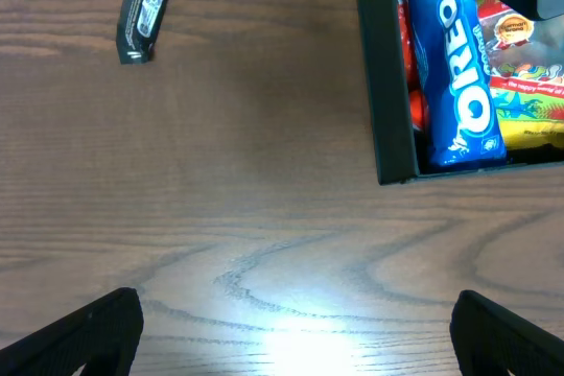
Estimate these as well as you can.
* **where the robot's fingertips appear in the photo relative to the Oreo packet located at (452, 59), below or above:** below
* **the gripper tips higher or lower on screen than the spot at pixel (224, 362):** higher
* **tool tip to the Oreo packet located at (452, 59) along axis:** 157 mm
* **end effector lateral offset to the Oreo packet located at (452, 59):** 101 mm right
